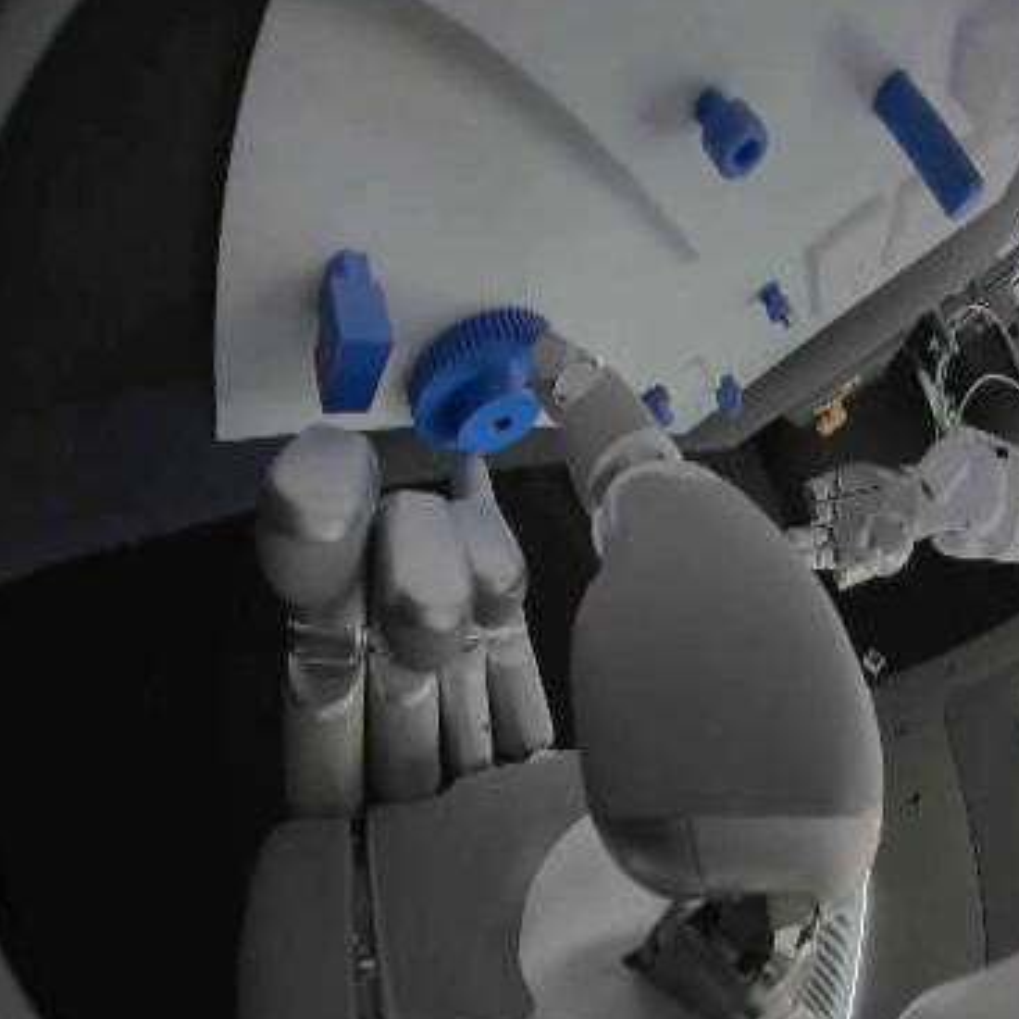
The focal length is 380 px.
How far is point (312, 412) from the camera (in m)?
0.111
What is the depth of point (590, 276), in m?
0.120
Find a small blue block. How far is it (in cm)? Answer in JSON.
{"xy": [351, 329], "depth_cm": 6.5}
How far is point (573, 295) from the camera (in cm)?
12.5
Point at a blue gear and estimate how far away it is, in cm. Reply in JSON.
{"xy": [476, 384], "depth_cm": 12.0}
